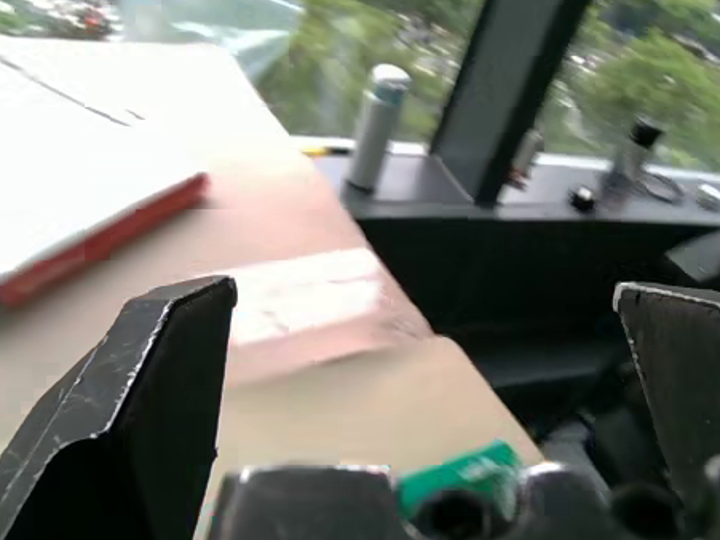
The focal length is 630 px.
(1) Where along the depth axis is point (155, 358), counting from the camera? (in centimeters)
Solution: 6.9 cm
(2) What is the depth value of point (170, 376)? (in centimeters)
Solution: 7.3 cm
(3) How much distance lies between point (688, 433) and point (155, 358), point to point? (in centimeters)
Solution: 6.8 cm
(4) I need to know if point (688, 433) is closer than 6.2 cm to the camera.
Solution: no
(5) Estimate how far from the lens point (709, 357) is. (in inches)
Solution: 3.0 in
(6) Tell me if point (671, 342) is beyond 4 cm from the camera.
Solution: yes
